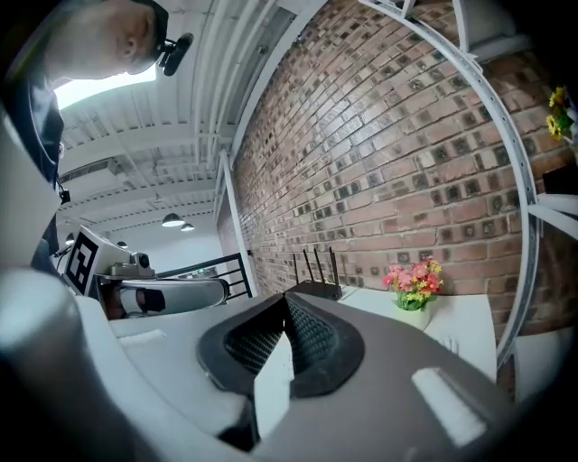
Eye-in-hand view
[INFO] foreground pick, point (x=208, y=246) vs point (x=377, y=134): point (x=377, y=134)
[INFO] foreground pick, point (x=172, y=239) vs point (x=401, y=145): point (x=401, y=145)
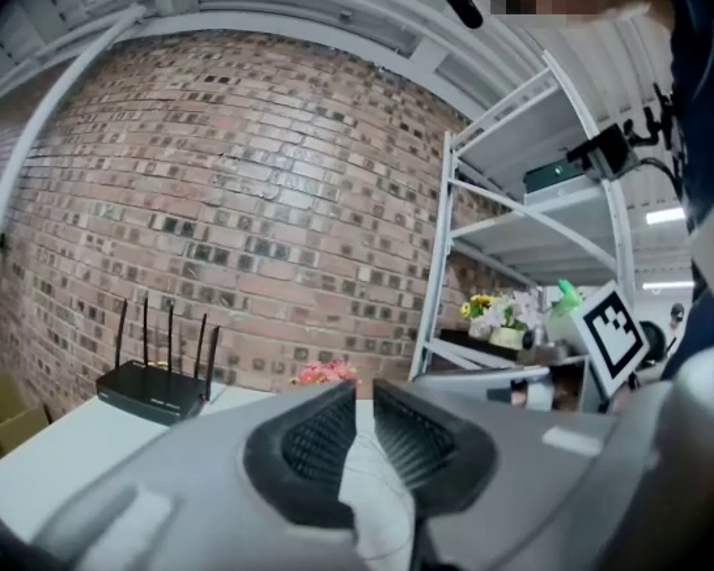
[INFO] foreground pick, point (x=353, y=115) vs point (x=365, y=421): point (x=365, y=421)
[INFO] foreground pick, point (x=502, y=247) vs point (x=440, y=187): point (x=502, y=247)
